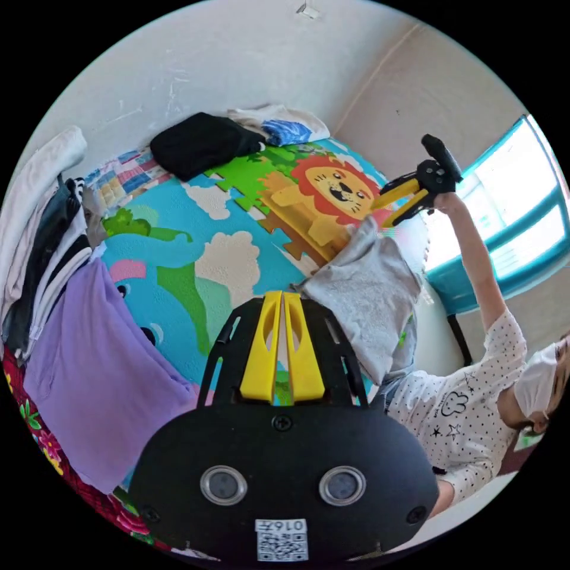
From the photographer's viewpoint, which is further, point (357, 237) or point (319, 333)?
point (357, 237)

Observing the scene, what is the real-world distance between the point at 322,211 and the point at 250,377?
1.415 feet

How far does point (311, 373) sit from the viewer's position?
6.7 centimetres

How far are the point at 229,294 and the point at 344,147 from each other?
918 millimetres

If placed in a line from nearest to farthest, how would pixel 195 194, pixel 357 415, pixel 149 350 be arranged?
pixel 357 415
pixel 149 350
pixel 195 194

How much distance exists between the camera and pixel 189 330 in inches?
9.07

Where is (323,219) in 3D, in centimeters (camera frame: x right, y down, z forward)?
(9.3, -18.1, 39.3)

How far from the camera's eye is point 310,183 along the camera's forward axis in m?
0.433

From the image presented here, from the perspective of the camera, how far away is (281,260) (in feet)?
1.048

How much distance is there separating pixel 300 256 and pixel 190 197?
286 mm

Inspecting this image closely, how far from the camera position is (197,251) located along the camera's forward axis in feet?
0.904

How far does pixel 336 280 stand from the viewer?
321 millimetres

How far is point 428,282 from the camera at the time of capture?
5.937 ft

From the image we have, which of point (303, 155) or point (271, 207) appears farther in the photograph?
point (303, 155)

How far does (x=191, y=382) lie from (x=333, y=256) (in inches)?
14.37

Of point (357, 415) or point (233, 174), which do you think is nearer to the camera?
point (357, 415)

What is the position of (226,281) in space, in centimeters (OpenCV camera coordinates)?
(-10.4, -1.7, 27.5)

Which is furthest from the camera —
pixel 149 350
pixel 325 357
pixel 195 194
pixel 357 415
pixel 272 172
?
pixel 272 172

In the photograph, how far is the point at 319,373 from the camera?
67 mm

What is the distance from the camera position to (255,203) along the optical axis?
0.349 metres

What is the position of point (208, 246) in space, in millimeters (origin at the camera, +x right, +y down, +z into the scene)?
(-146, -82, 285)

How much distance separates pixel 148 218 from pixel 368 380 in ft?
1.880

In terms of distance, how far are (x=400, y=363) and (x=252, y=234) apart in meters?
0.702
